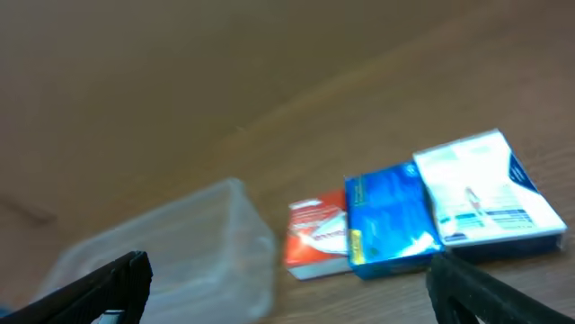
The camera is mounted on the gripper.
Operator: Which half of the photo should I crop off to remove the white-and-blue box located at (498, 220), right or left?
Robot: Right
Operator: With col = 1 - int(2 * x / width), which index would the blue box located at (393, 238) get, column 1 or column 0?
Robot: Column 0
